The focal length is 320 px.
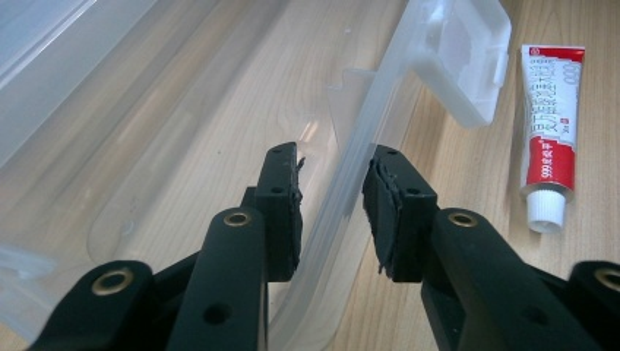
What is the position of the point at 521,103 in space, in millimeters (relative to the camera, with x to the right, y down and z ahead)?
(131, -45, 195)

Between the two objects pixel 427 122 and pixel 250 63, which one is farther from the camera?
pixel 250 63

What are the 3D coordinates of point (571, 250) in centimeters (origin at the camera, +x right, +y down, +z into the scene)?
(12.5, 3.6, 15.1)

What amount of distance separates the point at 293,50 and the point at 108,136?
163 millimetres

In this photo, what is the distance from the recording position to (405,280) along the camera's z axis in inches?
3.32

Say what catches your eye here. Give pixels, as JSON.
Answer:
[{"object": "box wall", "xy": [344, 192]}]

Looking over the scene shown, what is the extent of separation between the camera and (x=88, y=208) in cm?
22.0

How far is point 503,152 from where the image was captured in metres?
0.182

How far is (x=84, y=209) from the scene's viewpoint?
0.725 feet

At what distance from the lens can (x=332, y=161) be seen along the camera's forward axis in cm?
20.1

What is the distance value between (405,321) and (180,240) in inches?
5.33

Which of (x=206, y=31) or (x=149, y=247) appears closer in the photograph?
(x=149, y=247)

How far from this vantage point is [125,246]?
0.656ft

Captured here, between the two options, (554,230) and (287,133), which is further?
(287,133)

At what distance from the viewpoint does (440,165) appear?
0.608ft

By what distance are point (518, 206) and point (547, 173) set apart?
24mm

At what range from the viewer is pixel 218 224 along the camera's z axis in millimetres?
76

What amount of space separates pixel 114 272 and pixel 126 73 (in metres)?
0.284
